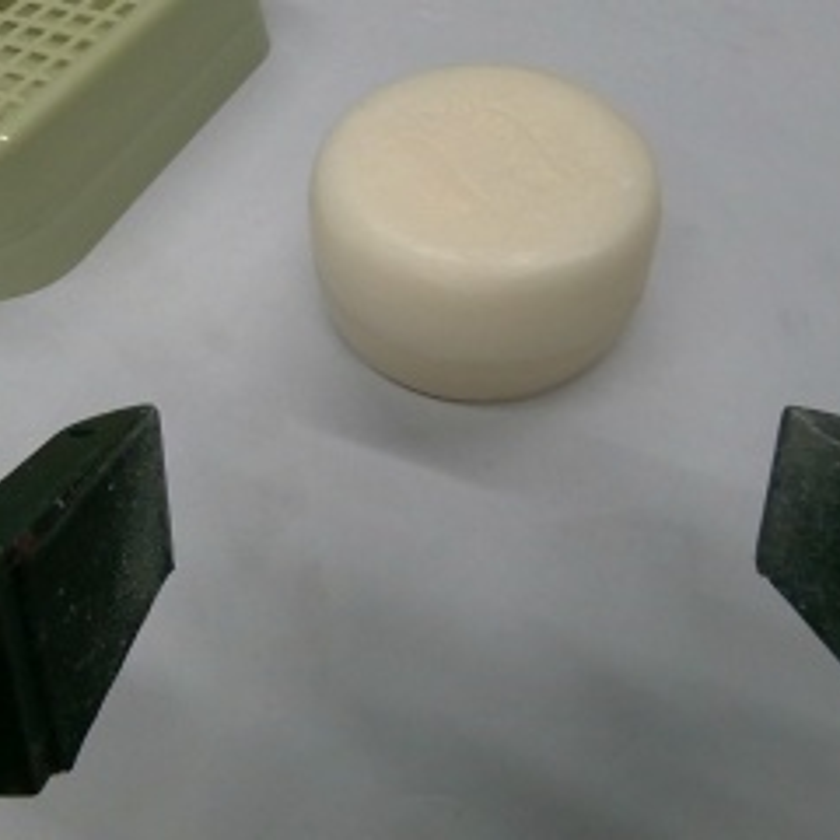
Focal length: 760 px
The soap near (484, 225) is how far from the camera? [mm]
About 126 mm.
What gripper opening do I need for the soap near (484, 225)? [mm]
Around 60 mm, I'd say.
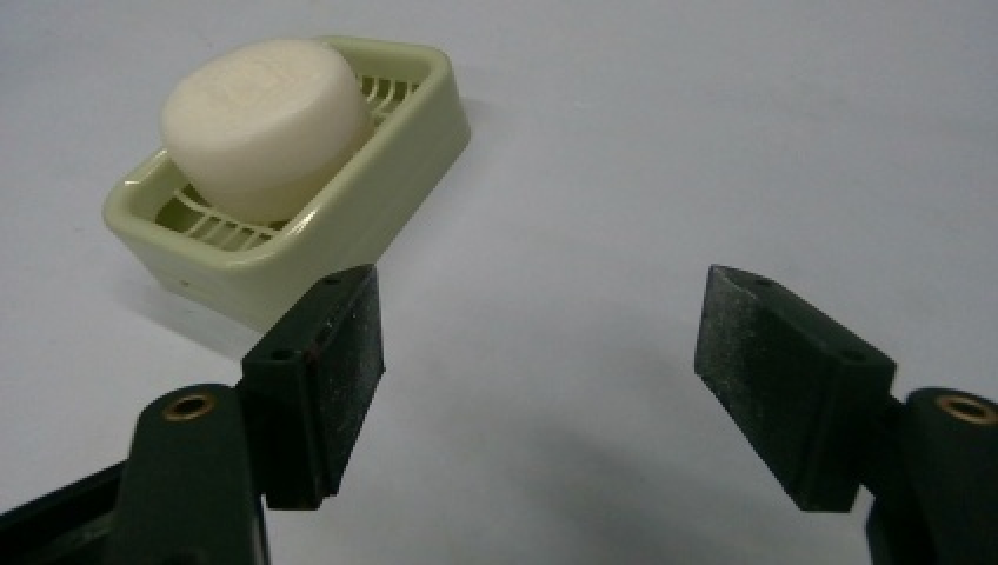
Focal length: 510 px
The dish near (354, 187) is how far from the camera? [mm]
About 161 mm.
